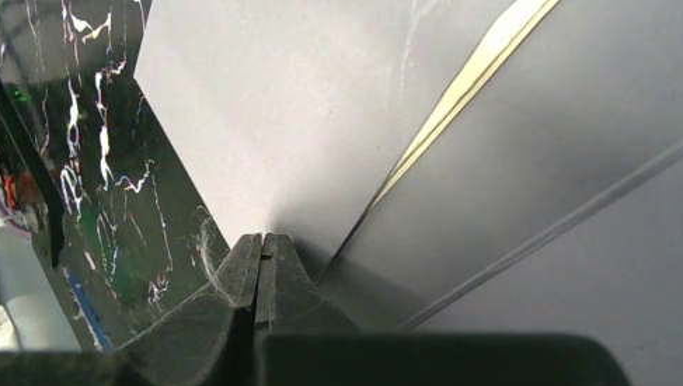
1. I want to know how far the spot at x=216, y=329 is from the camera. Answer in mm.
85mm
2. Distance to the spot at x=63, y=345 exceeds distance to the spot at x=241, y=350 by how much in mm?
368mm
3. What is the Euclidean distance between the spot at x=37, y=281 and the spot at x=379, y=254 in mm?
432mm
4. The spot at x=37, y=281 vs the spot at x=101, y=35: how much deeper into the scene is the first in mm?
260mm
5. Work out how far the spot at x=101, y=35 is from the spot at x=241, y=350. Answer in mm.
166mm
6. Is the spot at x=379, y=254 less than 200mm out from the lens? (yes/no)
yes
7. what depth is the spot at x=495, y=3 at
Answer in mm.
84mm
